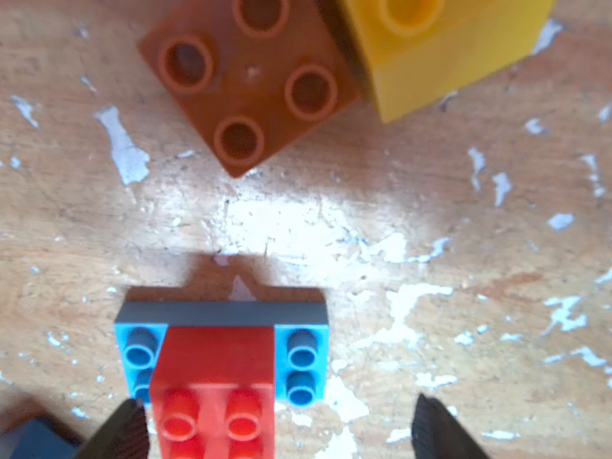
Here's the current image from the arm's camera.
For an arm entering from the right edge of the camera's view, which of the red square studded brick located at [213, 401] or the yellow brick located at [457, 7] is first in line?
the yellow brick

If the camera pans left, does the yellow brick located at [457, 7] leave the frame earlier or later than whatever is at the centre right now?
earlier

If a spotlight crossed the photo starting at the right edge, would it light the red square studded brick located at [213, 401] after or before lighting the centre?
after

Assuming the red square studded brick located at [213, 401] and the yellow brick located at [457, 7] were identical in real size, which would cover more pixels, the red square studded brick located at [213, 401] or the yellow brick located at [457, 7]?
the yellow brick

